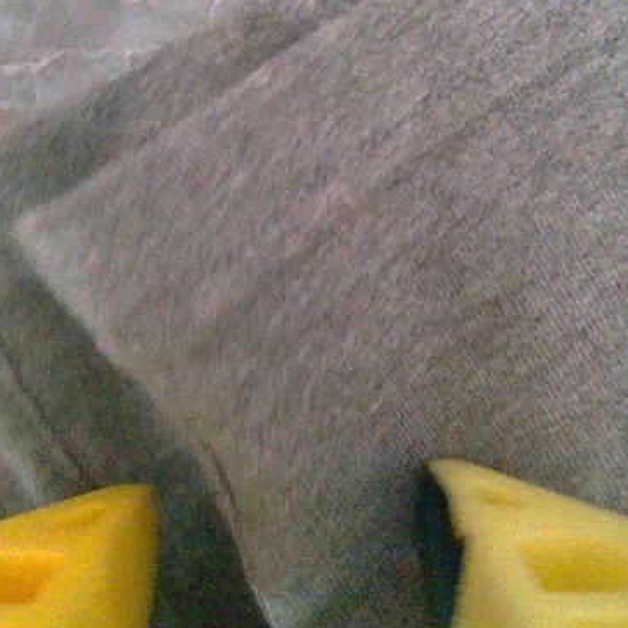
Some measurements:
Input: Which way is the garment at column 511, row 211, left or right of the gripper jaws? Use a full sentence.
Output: Compared with the jaws, the garment at column 511, row 211 is off to the right.
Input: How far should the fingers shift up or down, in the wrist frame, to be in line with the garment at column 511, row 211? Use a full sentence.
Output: In the end effector frame, the vertical misalignment between the approach axis and the garment at column 511, row 211 is 0.033 m up.
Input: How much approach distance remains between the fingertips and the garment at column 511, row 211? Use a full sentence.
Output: The forward offset of the garment at column 511, row 211 from the gripper's fingertips along the tool axis is 0.024 m.
